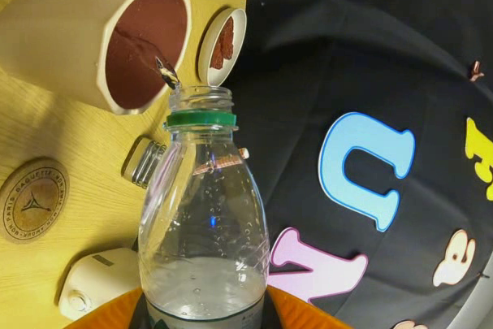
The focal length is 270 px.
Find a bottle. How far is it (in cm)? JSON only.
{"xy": [203, 222], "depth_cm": 9.7}
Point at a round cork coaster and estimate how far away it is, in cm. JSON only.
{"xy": [33, 192], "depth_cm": 21.1}
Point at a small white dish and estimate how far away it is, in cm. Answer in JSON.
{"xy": [218, 80], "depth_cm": 54.8}
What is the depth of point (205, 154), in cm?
10.3
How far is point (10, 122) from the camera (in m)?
0.159
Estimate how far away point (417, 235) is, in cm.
60.2
